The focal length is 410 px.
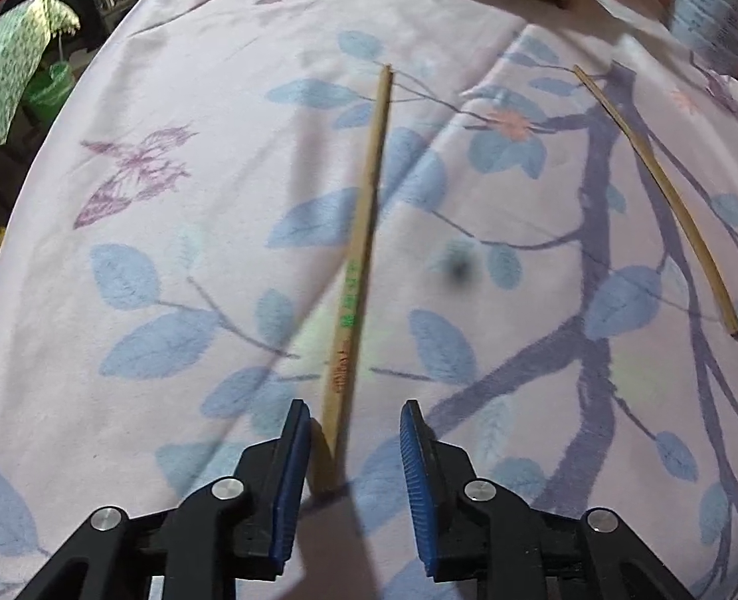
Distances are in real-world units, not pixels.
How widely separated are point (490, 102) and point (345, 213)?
0.114 meters

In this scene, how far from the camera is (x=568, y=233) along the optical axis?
6.47 inches

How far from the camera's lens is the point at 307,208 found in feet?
0.536

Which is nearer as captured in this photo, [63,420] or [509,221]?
[63,420]

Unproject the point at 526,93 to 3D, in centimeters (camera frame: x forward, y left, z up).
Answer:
(20.9, -9.4, 12.4)

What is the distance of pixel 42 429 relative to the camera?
0.369ft

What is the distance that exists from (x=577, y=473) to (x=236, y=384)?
0.397 feet

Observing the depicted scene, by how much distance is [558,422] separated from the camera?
12.7 cm

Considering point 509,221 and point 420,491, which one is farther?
point 509,221

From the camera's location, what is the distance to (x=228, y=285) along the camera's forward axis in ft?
0.481

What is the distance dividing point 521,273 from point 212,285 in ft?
0.393

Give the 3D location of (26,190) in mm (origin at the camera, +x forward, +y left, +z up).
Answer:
(166, 194, 64)

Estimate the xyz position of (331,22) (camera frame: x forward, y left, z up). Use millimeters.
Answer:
(238, 25, 194)

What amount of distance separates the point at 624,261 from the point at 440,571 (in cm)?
15.8

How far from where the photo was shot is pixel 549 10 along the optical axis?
0.914ft

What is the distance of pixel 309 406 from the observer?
0.421 feet

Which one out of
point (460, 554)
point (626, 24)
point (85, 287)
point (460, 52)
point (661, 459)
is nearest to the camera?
point (460, 554)

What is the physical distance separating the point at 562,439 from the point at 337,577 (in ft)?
0.285

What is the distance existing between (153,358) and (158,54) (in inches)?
8.74

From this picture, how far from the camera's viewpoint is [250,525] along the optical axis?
6.8 centimetres

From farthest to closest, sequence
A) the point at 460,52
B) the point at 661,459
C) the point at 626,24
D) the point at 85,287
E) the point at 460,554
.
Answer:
1. the point at 626,24
2. the point at 460,52
3. the point at 85,287
4. the point at 661,459
5. the point at 460,554

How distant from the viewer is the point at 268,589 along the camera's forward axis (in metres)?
0.098

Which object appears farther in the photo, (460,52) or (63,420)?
(460,52)
